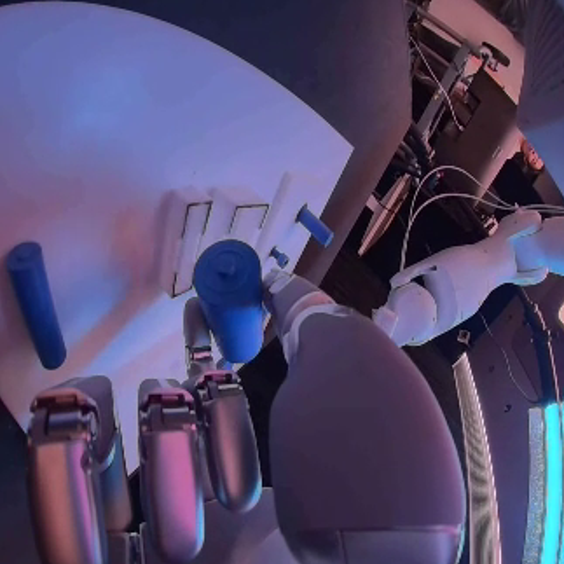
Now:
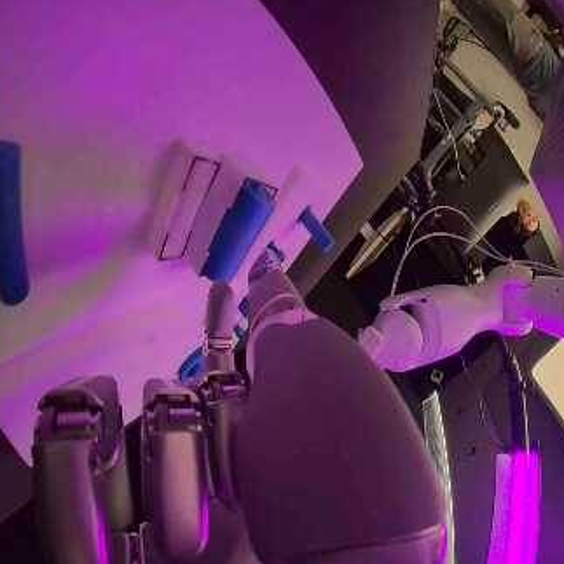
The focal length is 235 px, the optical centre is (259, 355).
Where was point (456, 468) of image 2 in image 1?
[493, 428]
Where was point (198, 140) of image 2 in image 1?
[188, 185]
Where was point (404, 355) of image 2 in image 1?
[420, 328]
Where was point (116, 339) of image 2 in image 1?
[143, 371]
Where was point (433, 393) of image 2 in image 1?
[462, 355]
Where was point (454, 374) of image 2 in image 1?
[481, 331]
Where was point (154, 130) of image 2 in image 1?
[147, 191]
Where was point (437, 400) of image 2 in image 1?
[467, 361]
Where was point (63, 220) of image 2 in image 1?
[84, 289]
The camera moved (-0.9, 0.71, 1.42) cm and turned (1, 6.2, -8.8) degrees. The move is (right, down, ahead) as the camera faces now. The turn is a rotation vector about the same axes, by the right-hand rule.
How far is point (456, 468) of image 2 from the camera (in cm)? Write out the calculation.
Match in image 1: (493, 428)
Lens distortion: too large to triangulate
Depth by eye ≈ 165.9 cm
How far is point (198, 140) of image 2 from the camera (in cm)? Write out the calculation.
Match in image 1: (188, 185)
Lens distortion: too large to triangulate
Depth by eye ≈ 9.7 cm
